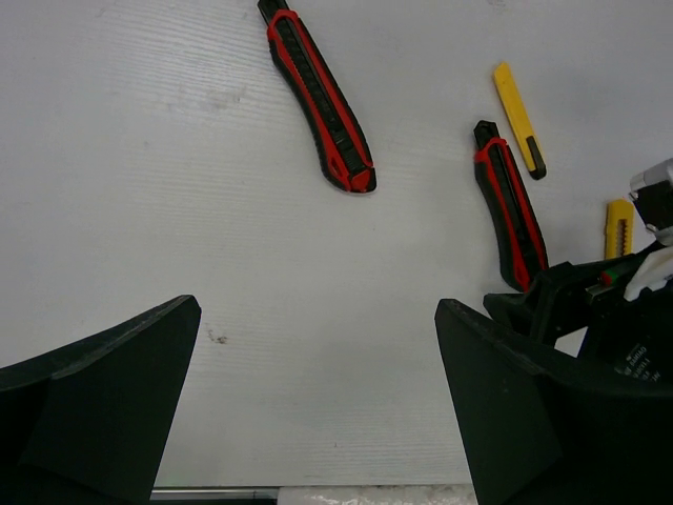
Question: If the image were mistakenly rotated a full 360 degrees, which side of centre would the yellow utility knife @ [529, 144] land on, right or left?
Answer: right

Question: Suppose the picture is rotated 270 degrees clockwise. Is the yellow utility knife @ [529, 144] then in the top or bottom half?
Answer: top

